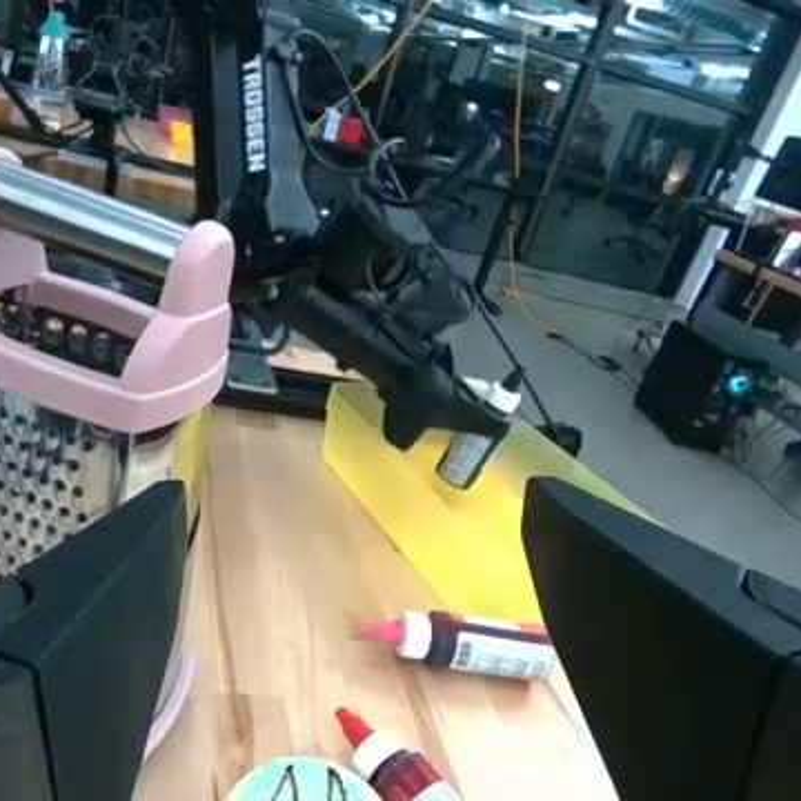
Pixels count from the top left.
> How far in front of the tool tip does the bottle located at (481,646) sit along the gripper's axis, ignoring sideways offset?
26.8 cm along the approach axis.
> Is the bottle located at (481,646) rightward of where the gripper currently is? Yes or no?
yes
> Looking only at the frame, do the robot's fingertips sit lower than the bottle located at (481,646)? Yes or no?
No.
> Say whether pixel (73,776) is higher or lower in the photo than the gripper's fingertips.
Pixel (73,776) is lower in the photo.
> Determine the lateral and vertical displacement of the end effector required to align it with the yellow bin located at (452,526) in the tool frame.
You'd move 9.5 cm to the right and 21.2 cm down.
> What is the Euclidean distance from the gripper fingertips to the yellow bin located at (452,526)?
Something like 42.1 cm.
